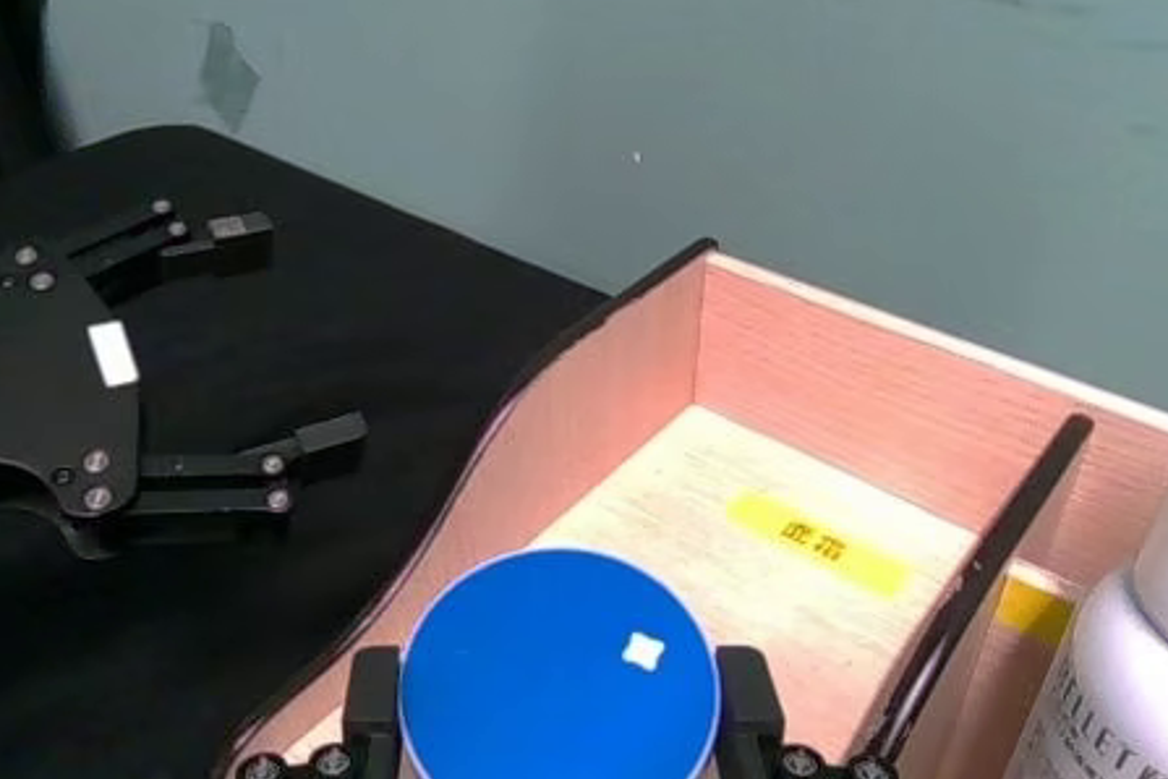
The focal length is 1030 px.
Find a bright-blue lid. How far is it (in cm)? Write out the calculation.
Position in the image: (612, 741)
Opposite edges: (401, 695), (717, 695)
Span in pixels = 717 - 401 = 316 px
Physical span: about 4.6 cm
Depth = focal length * physical span / span in pixels = 1030 * 4.6 / 316 = 15.0 cm
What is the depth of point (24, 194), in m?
0.66
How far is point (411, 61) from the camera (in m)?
0.56
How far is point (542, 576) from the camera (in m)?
0.16
